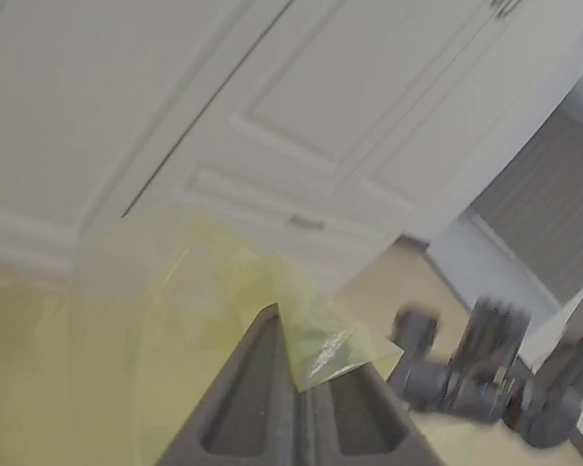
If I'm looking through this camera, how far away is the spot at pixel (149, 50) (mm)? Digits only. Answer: 458
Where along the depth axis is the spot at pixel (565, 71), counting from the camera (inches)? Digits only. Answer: 79.9
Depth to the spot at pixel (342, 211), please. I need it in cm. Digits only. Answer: 95.3
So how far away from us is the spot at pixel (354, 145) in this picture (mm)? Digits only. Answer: 783
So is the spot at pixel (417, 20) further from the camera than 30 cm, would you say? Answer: yes
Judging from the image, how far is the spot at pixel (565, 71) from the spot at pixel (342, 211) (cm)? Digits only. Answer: 224.3
